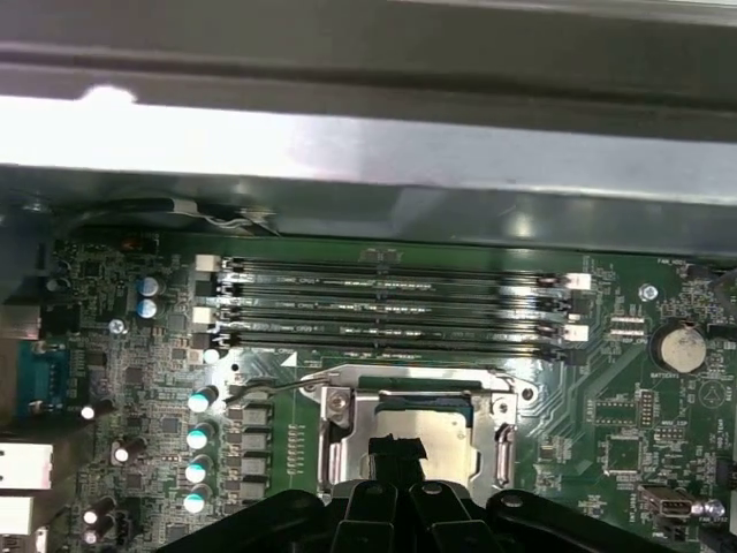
Behind the spot at (437, 174), at a greater camera distance, sits the spot at (185, 190), by 8.9 cm.
A straight line from the spot at (380, 226) to the spot at (633, 501) would be 16.9 cm long.
The z-distance from the camera to the spot at (380, 226) is 16.9 cm.
From the viewpoint of this photo, the spot at (147, 415) is 19.5 cm away.
